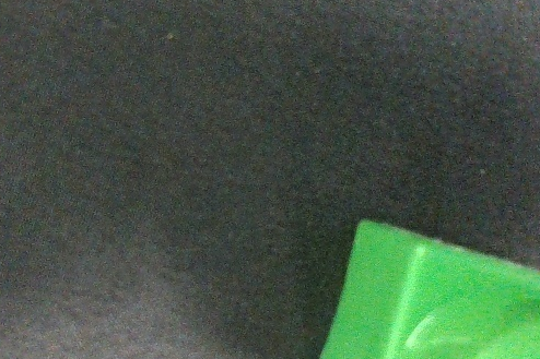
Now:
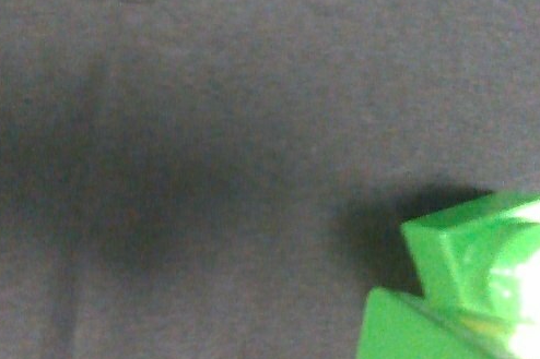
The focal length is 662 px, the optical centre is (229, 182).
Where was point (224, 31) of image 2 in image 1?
out of view
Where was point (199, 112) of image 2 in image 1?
out of view
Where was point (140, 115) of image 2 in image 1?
out of view
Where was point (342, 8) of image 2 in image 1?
out of view
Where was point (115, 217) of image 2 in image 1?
out of view
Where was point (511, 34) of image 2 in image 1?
out of view
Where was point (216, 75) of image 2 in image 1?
out of view
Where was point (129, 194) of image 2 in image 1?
out of view
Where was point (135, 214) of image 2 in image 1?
out of view
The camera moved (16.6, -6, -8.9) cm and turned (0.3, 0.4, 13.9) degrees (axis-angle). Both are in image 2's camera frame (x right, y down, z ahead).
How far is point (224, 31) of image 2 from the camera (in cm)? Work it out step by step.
Match in image 1: out of view, so can't triangulate
Depth by eye ~ 20.3 cm
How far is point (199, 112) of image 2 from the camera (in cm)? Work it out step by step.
Match in image 1: out of view, so can't triangulate
Depth by eye ~ 20.4 cm
